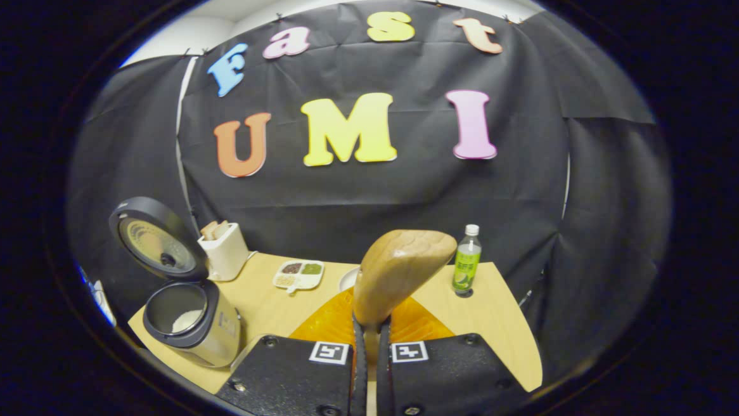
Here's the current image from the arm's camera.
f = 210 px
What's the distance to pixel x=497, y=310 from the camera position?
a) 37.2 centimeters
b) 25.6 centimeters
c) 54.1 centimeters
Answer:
a) 37.2 centimeters
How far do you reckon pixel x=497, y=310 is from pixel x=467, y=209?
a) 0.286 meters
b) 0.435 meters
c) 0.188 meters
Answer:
b) 0.435 meters
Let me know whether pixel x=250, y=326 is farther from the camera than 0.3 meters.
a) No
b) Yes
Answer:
b) Yes
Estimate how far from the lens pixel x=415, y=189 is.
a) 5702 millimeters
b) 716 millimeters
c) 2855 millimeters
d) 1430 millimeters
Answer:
b) 716 millimeters
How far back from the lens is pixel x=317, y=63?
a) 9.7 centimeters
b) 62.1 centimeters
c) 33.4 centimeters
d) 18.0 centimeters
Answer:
b) 62.1 centimeters
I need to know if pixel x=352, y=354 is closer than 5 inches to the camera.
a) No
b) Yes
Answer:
b) Yes
